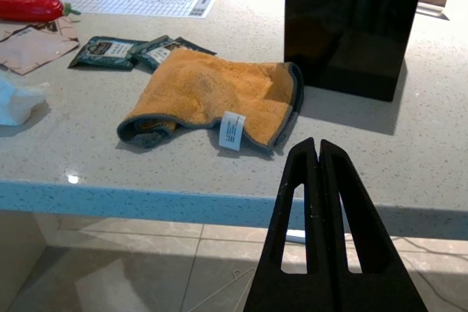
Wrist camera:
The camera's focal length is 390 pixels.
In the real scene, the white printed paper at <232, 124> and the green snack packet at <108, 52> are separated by 26 centimetres, point to point.
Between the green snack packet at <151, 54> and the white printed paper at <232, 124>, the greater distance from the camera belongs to the green snack packet.
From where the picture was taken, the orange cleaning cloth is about 41 centimetres away.
